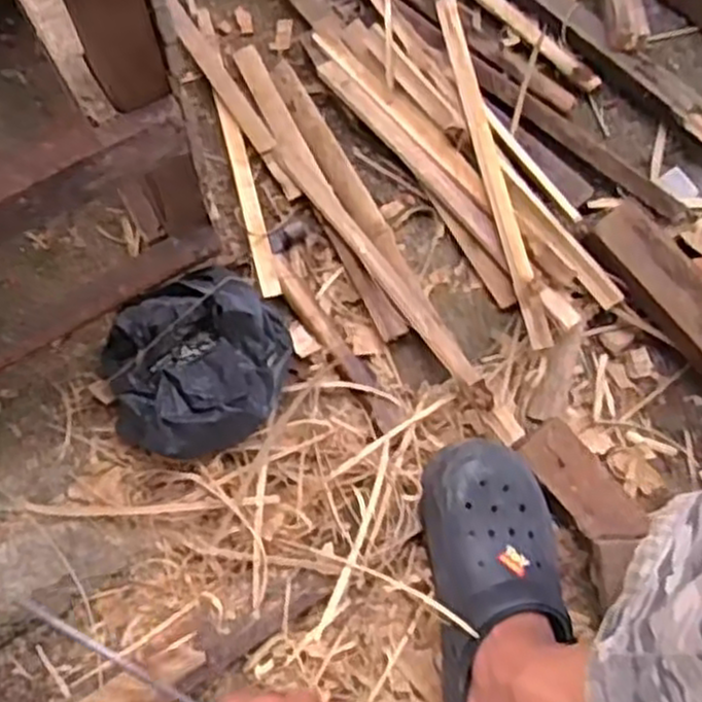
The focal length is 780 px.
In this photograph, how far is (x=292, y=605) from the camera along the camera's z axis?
72.9 centimetres

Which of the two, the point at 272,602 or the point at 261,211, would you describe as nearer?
the point at 272,602

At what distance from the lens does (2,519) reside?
73.7cm

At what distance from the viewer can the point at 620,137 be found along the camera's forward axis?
34.62 inches

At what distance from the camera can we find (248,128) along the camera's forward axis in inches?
33.06

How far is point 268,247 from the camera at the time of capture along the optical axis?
0.79 meters

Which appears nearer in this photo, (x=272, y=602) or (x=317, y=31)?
(x=272, y=602)

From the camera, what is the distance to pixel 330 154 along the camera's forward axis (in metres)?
0.84

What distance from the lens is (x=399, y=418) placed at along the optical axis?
764 mm

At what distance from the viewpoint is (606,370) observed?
837 millimetres

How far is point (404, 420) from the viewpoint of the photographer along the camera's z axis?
766mm

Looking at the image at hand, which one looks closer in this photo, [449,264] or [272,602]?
[272,602]

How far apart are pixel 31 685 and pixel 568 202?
0.72 meters

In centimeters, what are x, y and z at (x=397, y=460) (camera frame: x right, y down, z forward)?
(4.5, 10.5, 76.5)

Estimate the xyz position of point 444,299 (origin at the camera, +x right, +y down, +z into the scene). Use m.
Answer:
(0.096, -0.055, 0.818)

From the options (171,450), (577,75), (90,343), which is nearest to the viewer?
(171,450)

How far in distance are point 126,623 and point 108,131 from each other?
46.6 centimetres

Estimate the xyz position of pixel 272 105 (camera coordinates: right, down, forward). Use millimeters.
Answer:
(-88, -275, 860)

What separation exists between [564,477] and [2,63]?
0.76 metres

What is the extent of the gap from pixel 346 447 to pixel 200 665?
232mm

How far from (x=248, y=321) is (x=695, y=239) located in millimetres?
488

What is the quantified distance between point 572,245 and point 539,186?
0.07m

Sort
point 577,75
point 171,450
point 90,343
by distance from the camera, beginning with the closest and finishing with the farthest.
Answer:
point 171,450 → point 90,343 → point 577,75
